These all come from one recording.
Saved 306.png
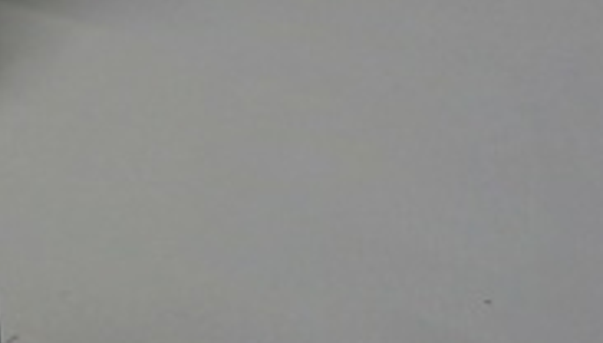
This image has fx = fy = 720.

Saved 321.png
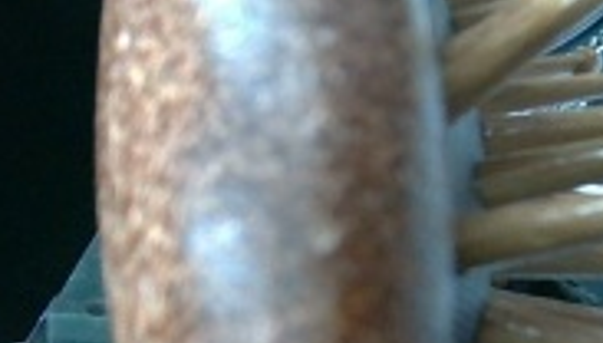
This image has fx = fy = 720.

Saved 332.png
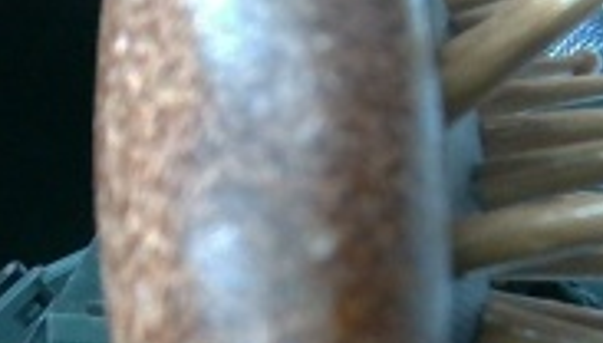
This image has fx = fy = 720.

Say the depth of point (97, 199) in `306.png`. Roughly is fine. approx. 22 centimeters
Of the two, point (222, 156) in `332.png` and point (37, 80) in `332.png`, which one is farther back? point (37, 80) in `332.png`
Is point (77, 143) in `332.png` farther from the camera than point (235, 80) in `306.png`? yes
